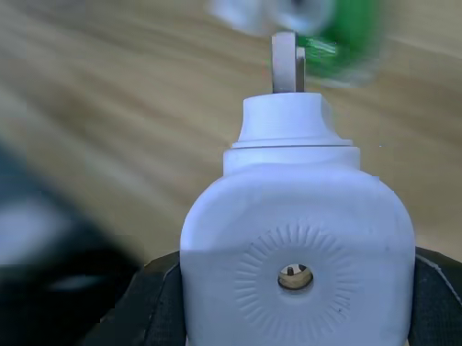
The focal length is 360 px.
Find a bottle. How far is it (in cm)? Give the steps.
Position in the image: (297, 243)
Opposite edges: (189, 211), (406, 211)
Apparent span = 406 − 189 = 217 px
True span ≈ 5.1 cm
Depth = focal length × true span / apparent span = 360 × 5.1 / 217 = 8.5 cm
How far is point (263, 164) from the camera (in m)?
0.08
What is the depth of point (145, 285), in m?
0.08
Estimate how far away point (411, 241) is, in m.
0.08
